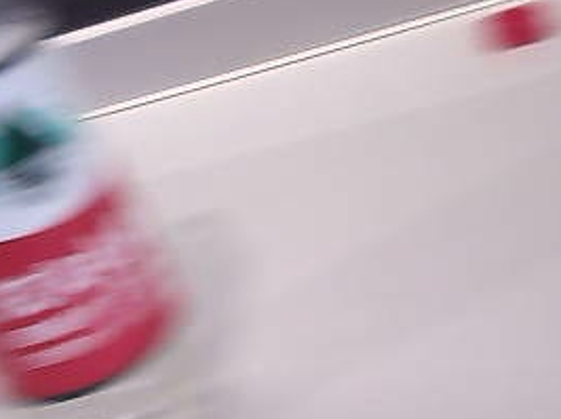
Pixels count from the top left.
* **closer to camera (the point at (188, 312) vs the point at (163, 3)):** the point at (188, 312)
* **the point at (507, 314) depth from viewpoint:** 0.308 metres
* **the point at (201, 104) depth estimate:** 0.620 metres
* **closer to camera (the point at (397, 230) vs the point at (45, 300)):** the point at (45, 300)
* **the point at (277, 17) observed depth:** 0.638 metres
